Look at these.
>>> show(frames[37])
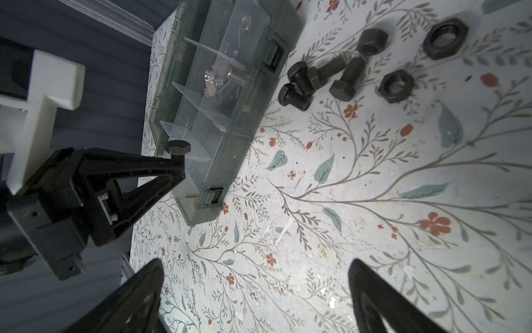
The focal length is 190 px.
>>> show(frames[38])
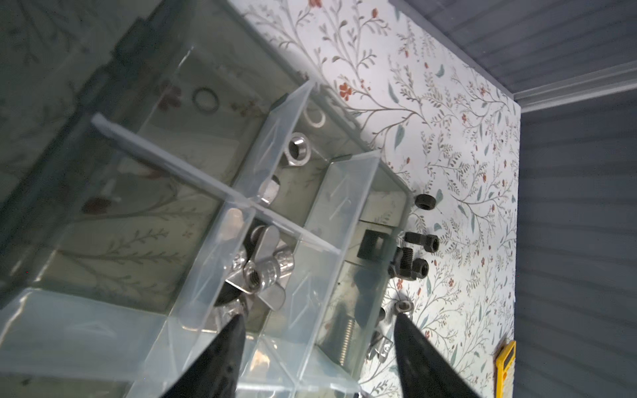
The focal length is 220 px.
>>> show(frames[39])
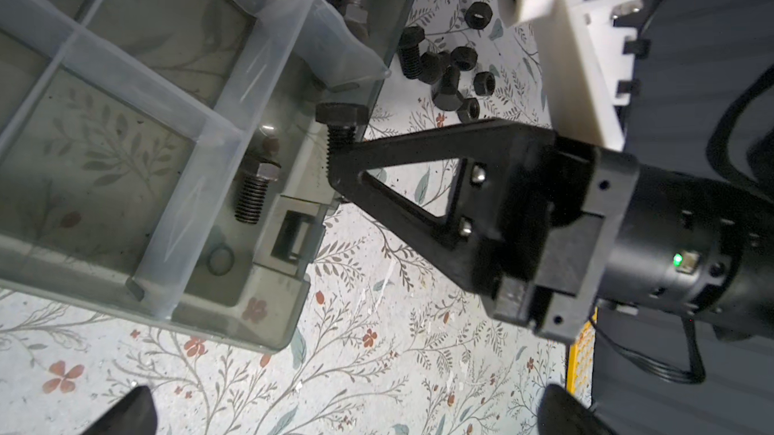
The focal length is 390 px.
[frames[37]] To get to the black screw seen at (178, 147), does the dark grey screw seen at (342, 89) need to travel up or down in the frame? Down
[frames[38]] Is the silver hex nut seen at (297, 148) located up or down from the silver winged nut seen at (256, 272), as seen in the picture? Up
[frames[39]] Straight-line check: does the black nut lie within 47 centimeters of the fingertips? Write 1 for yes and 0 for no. 1
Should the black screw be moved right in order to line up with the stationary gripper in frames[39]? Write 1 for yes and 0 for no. 0
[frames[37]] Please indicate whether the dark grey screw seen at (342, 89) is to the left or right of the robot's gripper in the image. Right
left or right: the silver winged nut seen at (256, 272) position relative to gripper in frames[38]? Left
